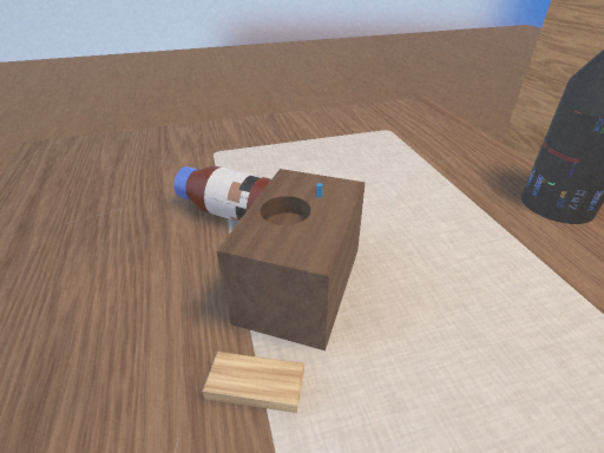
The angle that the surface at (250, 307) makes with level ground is 90 deg.
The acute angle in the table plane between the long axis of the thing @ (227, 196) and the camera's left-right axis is 25 deg.
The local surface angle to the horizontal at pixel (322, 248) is 0 deg.
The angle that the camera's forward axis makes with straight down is 52 deg.
